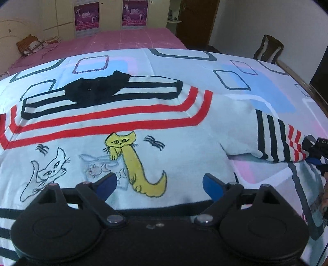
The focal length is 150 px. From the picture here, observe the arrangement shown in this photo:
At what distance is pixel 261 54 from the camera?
5.008 feet

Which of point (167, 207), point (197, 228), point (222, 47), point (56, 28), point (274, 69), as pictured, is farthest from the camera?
point (222, 47)

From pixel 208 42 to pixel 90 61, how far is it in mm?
3045

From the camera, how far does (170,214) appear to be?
0.16m

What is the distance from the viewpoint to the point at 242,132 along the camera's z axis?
0.26 metres

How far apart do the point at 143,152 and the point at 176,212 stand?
0.09 m

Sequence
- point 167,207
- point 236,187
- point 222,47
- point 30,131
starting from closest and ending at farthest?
1. point 236,187
2. point 167,207
3. point 30,131
4. point 222,47

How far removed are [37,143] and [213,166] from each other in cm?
27.8

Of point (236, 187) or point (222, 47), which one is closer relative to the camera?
point (236, 187)

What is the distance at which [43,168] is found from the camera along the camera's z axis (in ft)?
0.55

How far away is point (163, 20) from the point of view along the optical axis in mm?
1804

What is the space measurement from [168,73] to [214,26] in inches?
118.82

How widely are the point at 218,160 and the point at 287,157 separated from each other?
0.555ft

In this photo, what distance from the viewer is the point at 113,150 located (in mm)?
204

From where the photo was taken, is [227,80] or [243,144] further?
[227,80]

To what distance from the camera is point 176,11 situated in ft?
6.29

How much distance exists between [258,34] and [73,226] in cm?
259.1

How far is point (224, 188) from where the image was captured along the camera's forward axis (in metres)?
0.10

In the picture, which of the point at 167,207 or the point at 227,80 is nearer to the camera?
the point at 167,207

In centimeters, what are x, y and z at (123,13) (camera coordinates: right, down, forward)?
(-51.5, -177.4, 157.1)

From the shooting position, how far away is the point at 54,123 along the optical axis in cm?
21.8

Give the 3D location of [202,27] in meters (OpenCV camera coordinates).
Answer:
(0.804, -2.117, 2.260)

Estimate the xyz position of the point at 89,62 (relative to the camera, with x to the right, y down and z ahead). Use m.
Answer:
(-0.203, -0.218, 0.366)
